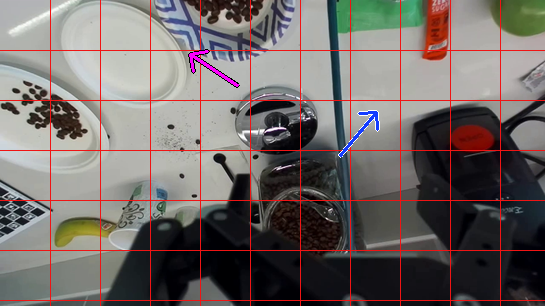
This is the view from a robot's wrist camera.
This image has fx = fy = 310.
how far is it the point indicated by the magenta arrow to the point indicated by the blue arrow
It comes to 28.6 centimetres.
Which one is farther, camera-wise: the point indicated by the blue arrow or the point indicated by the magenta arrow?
My answer is the point indicated by the blue arrow.
